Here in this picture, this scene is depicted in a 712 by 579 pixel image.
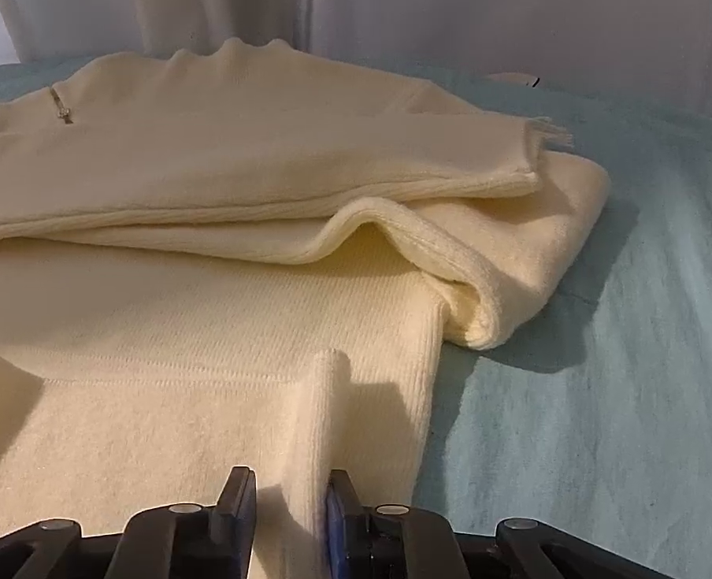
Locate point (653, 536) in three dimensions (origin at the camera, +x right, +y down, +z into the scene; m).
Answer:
(0.092, 0.071, 0.149)

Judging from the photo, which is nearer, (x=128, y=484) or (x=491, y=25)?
(x=128, y=484)

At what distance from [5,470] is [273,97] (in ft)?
0.869

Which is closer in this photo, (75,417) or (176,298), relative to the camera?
(75,417)

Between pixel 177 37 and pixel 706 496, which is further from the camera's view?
pixel 177 37

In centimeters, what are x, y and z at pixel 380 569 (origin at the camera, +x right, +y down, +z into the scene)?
(0.5, 4.5, 8.7)

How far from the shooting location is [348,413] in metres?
0.171

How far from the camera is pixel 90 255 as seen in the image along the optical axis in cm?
24.9

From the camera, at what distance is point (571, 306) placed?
0.718ft

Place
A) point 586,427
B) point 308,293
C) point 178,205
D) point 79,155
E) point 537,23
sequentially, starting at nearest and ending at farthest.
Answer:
point 586,427
point 308,293
point 178,205
point 79,155
point 537,23

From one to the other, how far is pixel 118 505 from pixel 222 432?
0.120ft

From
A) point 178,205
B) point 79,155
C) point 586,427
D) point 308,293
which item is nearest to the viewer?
point 586,427

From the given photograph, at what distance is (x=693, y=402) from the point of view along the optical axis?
0.183 meters

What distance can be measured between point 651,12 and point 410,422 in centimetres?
40.4

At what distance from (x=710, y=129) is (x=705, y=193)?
0.079m

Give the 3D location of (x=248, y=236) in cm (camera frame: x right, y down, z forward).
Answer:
(-4.3, -2.2, 23.7)

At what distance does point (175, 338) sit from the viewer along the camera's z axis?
0.684 feet

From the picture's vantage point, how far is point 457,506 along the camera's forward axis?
0.532 ft

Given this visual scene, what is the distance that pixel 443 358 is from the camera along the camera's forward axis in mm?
202

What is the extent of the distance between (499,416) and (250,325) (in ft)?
0.306

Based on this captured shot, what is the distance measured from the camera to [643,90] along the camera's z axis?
0.439m

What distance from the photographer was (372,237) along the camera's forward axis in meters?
0.235

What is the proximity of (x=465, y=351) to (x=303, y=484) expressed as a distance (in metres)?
0.087
